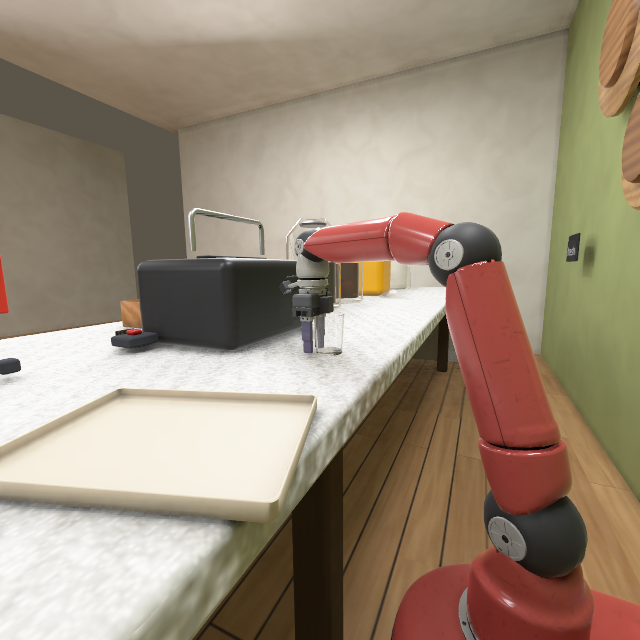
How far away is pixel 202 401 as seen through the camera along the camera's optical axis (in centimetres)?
48.4

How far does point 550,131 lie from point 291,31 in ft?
9.14

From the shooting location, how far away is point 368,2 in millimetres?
2943

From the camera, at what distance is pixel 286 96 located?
4.53 metres

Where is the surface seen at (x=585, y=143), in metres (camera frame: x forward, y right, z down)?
(2.491, 1.957, -1.301)

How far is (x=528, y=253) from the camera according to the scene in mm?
3689

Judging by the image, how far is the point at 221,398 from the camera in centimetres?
48.3

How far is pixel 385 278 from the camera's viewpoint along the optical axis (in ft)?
7.68

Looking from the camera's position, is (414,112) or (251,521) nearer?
(251,521)

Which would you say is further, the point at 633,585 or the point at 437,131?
the point at 437,131

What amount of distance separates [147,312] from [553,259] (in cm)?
378.6

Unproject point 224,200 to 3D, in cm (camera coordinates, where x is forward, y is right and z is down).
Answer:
(532.3, -150.4, -188.2)

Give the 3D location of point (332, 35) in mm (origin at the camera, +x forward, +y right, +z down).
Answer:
(3354, 124, -2823)

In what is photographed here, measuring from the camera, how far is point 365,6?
298.7 cm

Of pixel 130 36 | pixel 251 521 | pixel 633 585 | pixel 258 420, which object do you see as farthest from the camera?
pixel 130 36

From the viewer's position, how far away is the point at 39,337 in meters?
1.00

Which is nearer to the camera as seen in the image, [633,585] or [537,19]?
[633,585]

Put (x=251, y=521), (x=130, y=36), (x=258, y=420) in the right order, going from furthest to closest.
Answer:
(x=130, y=36)
(x=258, y=420)
(x=251, y=521)

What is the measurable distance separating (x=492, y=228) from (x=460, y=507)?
10.857ft

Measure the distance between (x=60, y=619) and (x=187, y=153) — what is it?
20.915 ft

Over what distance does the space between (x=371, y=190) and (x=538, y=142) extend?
1814 mm

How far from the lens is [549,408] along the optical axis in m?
0.43

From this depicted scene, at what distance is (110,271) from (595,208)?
735.7cm
